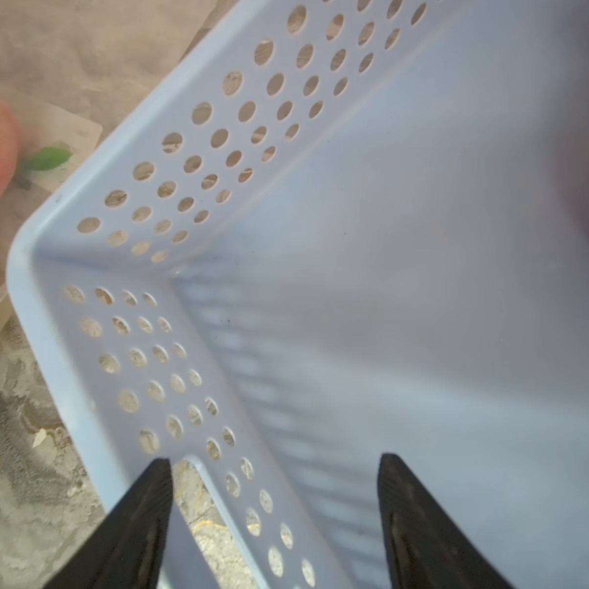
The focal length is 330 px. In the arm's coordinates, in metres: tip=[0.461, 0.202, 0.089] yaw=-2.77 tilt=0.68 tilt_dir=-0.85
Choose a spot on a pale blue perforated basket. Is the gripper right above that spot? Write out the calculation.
Pale blue perforated basket: at (43, 347)
Where the gripper would land: (312, 424)
Error right in the picture ≈ -0.074 m
Error up in the picture ≈ 0.034 m
Picture right, in the arm's axes = (cos(yaw), sin(yaw)) = (cos(-2.77), sin(-2.77)) = (-0.932, -0.363)
Picture up, in the arm's axes = (-sin(yaw), cos(yaw)) = (0.363, -0.932)
Move = error right * picture right + error up * picture up = -0.074 * (-0.932, -0.363) + 0.034 * (0.363, -0.932) = (0.081, -0.005) m
Target = tip + move = (0.461, 0.202) + (0.081, -0.005) = (0.542, 0.197) m
Distance to move = sqrt(0.081^2 + (-0.005)^2) = 0.081 m
Lined up (within 0.02 m)? 0.081 >= 0.02, so no
